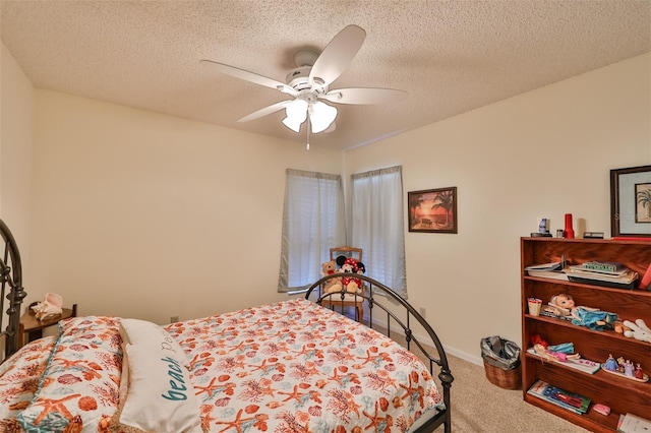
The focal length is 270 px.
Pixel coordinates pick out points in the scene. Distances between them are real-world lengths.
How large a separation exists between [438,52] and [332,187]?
244 centimetres

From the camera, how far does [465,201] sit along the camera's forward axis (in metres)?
2.83

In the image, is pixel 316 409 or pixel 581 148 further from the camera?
pixel 581 148

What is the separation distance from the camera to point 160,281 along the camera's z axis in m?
2.77

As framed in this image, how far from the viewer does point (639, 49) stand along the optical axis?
178 cm

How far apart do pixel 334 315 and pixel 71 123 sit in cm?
288

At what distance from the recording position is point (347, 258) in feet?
12.2

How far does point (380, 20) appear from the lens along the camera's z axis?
4.99ft

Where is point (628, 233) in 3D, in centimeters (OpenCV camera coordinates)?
(211, 12, 185)

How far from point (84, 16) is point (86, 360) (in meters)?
1.80

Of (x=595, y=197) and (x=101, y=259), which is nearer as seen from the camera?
(x=595, y=197)

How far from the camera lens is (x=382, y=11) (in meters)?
1.46

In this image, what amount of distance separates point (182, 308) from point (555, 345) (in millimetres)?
3494

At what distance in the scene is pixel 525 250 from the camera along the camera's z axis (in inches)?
86.8

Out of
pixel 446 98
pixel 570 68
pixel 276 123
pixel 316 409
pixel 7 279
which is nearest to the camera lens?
pixel 316 409

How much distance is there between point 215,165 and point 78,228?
1374 mm

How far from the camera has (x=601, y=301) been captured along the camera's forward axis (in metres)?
1.96

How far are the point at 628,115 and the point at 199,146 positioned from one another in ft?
12.3

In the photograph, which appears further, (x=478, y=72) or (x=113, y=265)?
(x=113, y=265)

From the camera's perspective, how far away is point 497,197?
258 centimetres

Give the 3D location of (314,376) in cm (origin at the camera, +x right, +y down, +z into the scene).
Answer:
(-5, 82, 137)

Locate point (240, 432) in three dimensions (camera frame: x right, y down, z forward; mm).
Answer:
(-321, 817, 1007)

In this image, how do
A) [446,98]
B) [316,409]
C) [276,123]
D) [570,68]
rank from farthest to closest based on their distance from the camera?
[276,123] → [446,98] → [570,68] → [316,409]
